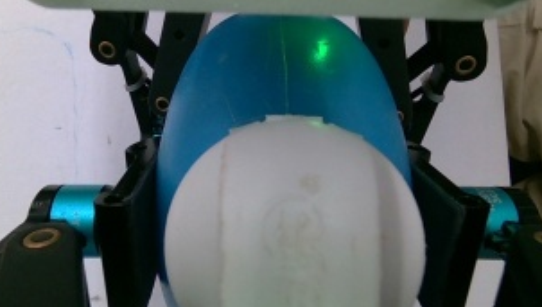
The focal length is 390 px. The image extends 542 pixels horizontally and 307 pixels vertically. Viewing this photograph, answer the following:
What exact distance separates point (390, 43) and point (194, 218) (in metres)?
0.105

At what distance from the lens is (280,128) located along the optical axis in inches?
2.67

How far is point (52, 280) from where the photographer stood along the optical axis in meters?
0.057

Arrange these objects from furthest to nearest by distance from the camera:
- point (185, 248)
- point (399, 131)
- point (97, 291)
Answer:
1. point (97, 291)
2. point (399, 131)
3. point (185, 248)

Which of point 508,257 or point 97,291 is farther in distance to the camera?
point 97,291

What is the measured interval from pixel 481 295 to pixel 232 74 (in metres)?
0.261

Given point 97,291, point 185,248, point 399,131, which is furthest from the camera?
point 97,291

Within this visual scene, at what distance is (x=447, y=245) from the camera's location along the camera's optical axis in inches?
3.20

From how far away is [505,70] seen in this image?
37.4 cm

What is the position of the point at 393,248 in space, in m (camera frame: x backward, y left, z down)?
(-0.066, -0.020, 0.016)

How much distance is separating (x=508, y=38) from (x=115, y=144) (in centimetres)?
35.6

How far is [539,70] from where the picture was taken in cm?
37.0

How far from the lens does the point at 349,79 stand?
81 mm

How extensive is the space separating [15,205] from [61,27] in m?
0.135

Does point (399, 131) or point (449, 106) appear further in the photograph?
point (449, 106)

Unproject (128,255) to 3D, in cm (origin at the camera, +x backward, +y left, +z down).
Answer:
(-7.6, 2.9, 2.1)

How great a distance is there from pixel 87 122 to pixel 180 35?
0.168 metres

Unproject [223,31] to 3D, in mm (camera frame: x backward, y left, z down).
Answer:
(-86, 11, -27)

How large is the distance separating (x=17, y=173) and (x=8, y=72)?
0.075 m

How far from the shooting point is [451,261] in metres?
0.081

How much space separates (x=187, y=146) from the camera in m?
0.080

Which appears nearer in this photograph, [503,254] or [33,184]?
[503,254]

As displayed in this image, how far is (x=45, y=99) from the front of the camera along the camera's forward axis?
0.270m
